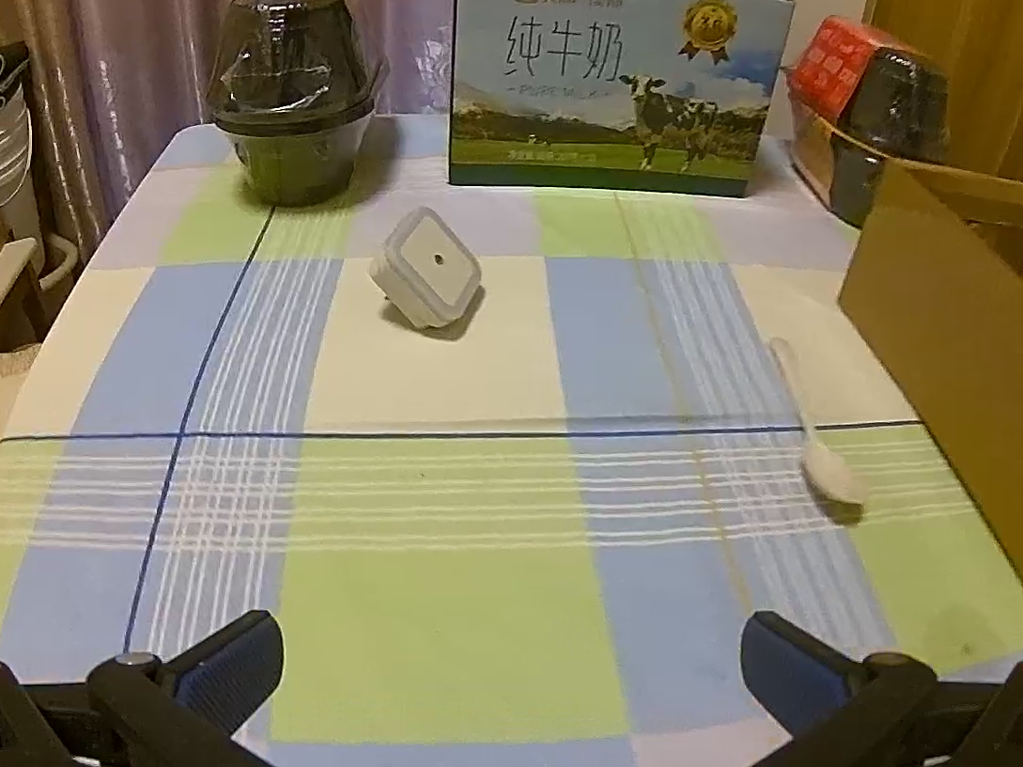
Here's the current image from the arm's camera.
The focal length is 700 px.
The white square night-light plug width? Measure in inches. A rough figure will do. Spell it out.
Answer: three inches
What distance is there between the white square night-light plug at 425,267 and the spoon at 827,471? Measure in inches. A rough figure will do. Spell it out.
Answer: ten inches
